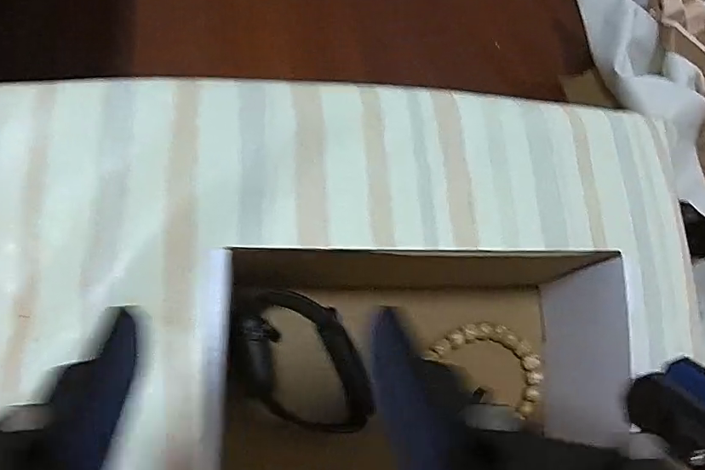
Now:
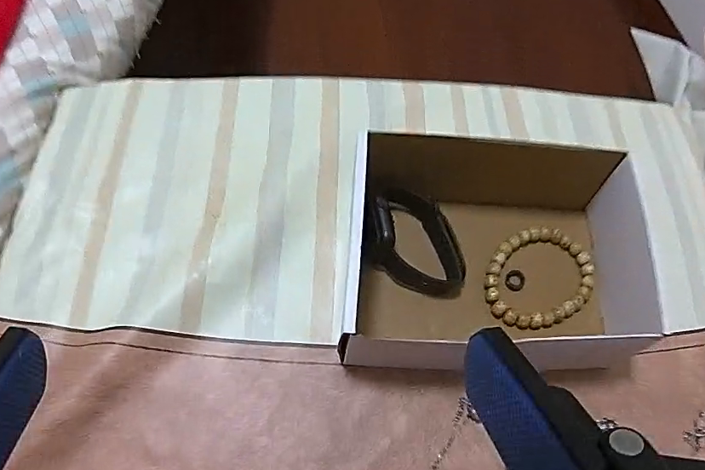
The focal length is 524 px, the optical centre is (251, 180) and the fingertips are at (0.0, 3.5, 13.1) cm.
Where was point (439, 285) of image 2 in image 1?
[336, 427]
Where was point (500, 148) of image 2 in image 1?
[436, 258]
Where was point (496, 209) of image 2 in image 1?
[420, 295]
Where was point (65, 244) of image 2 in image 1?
out of view
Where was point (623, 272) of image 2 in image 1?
[587, 387]
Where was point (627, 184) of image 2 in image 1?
[611, 288]
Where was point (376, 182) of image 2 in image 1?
[248, 278]
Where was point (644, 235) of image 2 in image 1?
[625, 352]
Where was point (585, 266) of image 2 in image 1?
[533, 373]
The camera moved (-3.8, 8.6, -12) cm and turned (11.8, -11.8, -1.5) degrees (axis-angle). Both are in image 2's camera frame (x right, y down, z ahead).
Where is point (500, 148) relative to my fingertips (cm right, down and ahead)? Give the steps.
Match in image 1: (436, 258)
Lens distortion: noticeable, but triangulation still works here
Without the rotation = (436, 258) rotated by (-11.8, 11.8, 1.5) degrees = (581, 396)
Parallax in y = 396 - 148 = 248 px
Pixels from centre = 396 - 180 = 216 px
Depth = (focal length × move down - pixels from centre × move ahead) / parallax = (524 × 8.6 - 216 × (-12)) / 248 = (4506.4 - (-2592)) / 248 = 7098.4 / 248 = 28.6 cm
Right of the camera ≈ 14.8 cm
Down from the camera ≈ -1.9 cm
Offset = (right, down, depth) - fingertips = (14.8, -1.9, 28.6) - (0.0, 3.5, 13.1) = (14.8, -5.4, 15.5) cm
Between the fingers? no
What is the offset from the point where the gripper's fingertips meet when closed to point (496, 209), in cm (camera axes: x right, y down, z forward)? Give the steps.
Match in image 1: (420, 295)
Lens distortion: noticeable, but triangulation still works here
Without the rotation = (420, 295) rotated by (-11.8, 11.8, 1.5) degrees = (564, 441)
Parallax in y = 441 - 209 = 232 px
Pixels from centre = 441 - 180 = 261 px
Depth = (focal length × move down - pixels from centre × move ahead) / parallax = (524 × 8.6 - 261 × (-12)) / 232 = (4506.4 - (-3132)) / 232 = 7638.4 / 232 = 32.9 cm
Right of the camera ≈ 16.7 cm
Down from the camera ≈ 2.0 cm
Offset = (right, down, depth) - fingertips = (16.7, 2.0, 32.9) - (0.0, 3.5, 13.1) = (16.7, -1.5, 19.8) cm
Between the fingers? no
